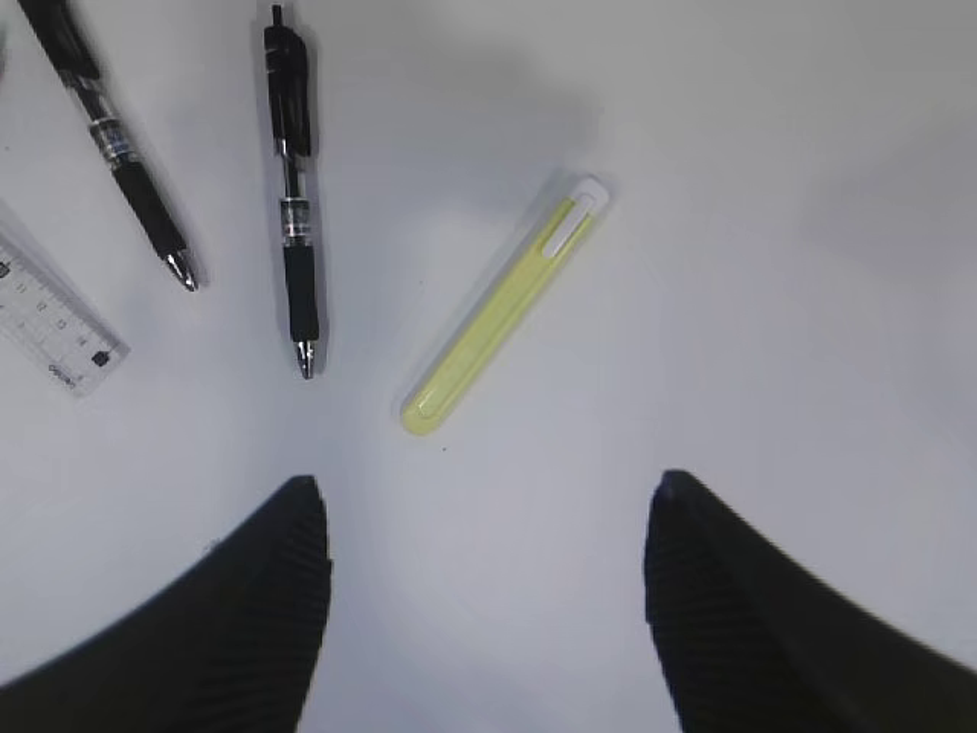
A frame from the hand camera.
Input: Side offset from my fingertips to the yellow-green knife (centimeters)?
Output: Something like 1.2 centimeters right.
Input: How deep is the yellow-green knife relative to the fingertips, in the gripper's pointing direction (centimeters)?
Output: Approximately 18.6 centimeters.
